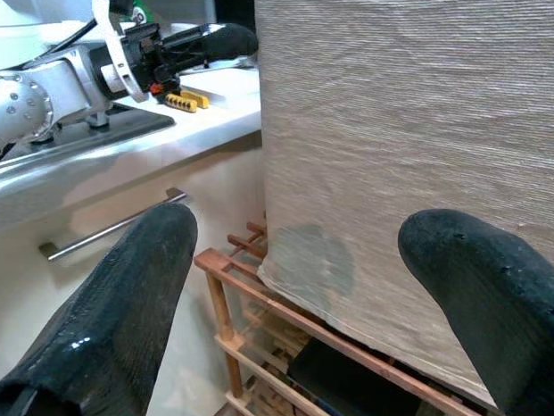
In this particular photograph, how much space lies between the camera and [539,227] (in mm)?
222

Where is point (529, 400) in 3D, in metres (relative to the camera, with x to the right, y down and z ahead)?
(0.044, 0.034, 0.063)

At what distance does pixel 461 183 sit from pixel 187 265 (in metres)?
0.211

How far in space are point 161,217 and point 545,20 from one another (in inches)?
8.42

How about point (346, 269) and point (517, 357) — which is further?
point (346, 269)

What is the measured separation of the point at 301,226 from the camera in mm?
369

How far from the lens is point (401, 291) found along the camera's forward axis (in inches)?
12.43

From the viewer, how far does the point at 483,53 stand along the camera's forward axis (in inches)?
8.04

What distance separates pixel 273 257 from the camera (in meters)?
0.422

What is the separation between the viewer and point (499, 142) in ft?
0.714

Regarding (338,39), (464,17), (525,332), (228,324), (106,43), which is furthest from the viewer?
(228,324)

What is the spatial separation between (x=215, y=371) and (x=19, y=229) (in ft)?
1.775

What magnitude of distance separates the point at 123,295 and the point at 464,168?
23.4 centimetres

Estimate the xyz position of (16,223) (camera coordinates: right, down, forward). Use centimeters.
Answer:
(-28.7, 1.7, 39.0)

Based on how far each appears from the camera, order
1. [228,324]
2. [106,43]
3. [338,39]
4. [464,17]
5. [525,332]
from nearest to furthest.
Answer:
[525,332] → [464,17] → [338,39] → [106,43] → [228,324]

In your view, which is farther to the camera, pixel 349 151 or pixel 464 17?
pixel 349 151

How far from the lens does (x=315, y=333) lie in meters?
0.415

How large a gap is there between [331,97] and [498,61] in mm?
116

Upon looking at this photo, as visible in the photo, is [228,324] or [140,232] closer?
[140,232]

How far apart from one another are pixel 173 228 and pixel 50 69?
0.303 meters

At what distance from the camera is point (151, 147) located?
479mm

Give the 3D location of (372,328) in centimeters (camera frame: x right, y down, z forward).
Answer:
(9.4, 11.9, 35.6)

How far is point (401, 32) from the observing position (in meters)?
0.229
